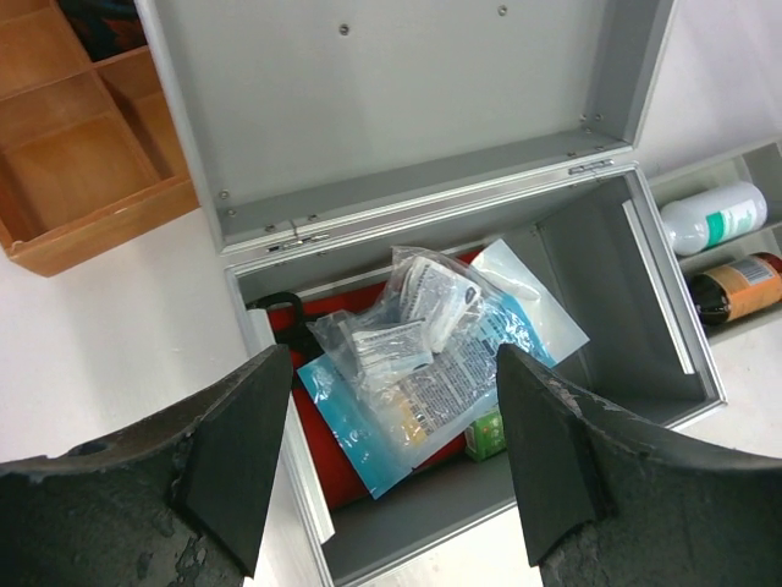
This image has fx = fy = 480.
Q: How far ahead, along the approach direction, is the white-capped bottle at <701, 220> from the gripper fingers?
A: 20.2 cm
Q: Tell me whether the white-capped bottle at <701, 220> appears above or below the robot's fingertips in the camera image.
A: above
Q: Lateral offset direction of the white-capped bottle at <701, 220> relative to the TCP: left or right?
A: right
